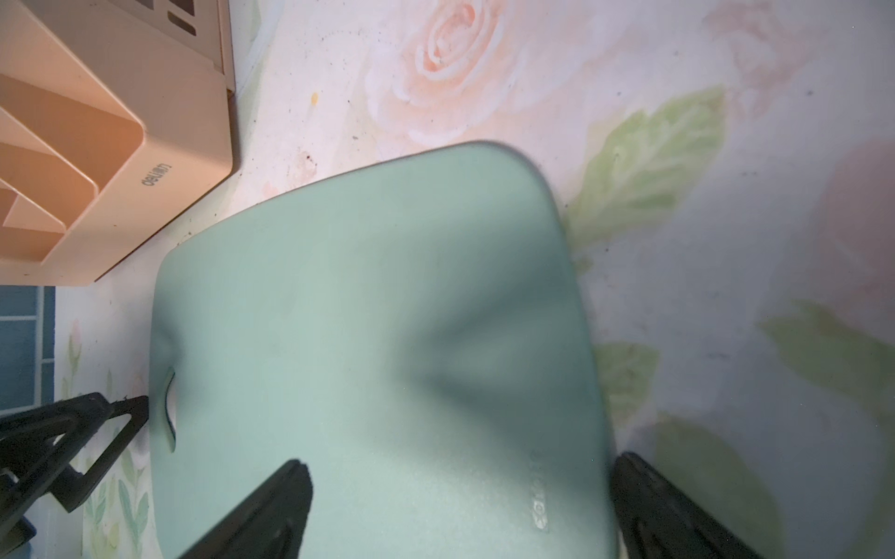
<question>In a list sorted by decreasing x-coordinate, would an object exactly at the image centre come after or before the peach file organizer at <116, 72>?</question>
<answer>Before.</answer>
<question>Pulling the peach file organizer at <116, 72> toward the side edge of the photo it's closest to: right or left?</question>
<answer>Left.</answer>
